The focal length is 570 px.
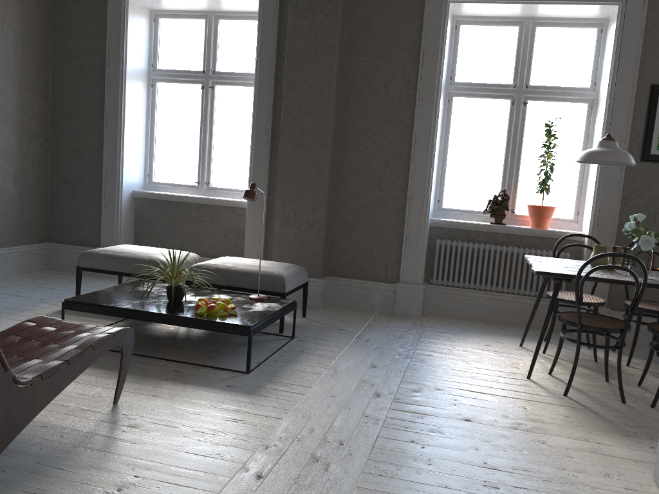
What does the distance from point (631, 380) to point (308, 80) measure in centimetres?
349

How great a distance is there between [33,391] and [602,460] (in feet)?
8.27

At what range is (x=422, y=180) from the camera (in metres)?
5.04

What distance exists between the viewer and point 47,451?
2.35 m

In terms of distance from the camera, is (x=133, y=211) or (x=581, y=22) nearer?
(x=581, y=22)

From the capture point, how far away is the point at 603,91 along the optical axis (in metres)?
4.83

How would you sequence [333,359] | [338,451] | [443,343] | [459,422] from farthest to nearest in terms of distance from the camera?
[443,343]
[333,359]
[459,422]
[338,451]

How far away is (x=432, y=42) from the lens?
490cm

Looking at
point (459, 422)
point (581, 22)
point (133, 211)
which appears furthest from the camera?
point (133, 211)

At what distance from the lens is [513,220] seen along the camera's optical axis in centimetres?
528

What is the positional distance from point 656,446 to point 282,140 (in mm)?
3683

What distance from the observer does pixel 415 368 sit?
3772 mm

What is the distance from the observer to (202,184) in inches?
234

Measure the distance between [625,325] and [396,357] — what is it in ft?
4.84

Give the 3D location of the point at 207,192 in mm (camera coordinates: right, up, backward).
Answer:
(-1526, 573, -5936)

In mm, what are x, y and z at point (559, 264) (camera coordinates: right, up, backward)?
(1455, -125, -4037)

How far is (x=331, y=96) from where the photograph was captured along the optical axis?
4.97 m

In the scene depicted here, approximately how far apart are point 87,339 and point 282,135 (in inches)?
114

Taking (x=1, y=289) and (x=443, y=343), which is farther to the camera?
(x=1, y=289)

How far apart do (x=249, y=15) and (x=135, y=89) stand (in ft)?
4.49

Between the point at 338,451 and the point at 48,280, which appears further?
the point at 48,280

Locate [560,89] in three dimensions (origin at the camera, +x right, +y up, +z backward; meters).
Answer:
(1.85, 1.42, -5.11)

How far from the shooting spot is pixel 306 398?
3129 mm
